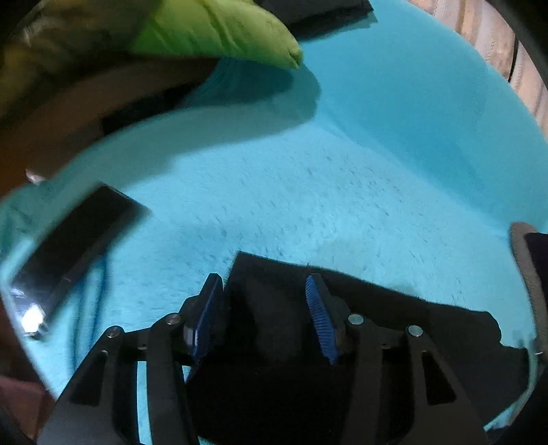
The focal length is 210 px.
Input: Estimate the distance between the camera and the point at x=403, y=283. Measure in inches. Number only.
Output: 6.7
Input: distance from the point at x=403, y=283 to the point at x=148, y=77? Measure in inches. Number only.
Output: 17.3
Input: What is the range offset of the point at x=247, y=188 behind the point at x=359, y=268? Measure in inches. Number only.
Output: 1.7
Input: Give the depth of the point at x=148, y=77 relative to the camera. Measure in inches. Number only.
Output: 9.2
Input: What distance is the point at x=361, y=388 from the camera at? Measure in inches. Number only.
Output: 1.6
